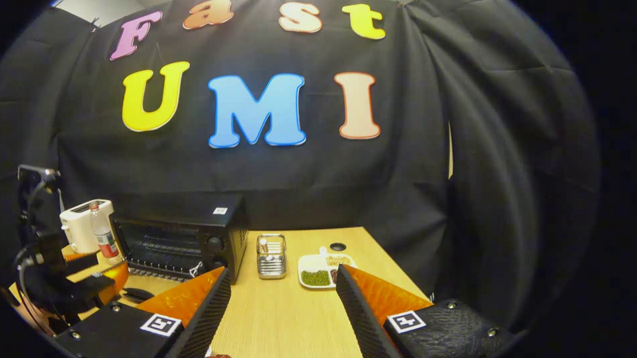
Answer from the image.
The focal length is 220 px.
depth of the surface at (x=318, y=337): 28 centimetres
depth of the surface at (x=231, y=44): 61 centimetres
depth of the surface at (x=126, y=99): 55 centimetres
depth of the surface at (x=340, y=111): 74 centimetres
depth of the surface at (x=264, y=185): 72 centimetres
depth of the surface at (x=387, y=85): 76 centimetres
distance the surface at (x=228, y=255) to the surface at (x=126, y=99): 83 centimetres
depth to the surface at (x=228, y=255): 42 centimetres
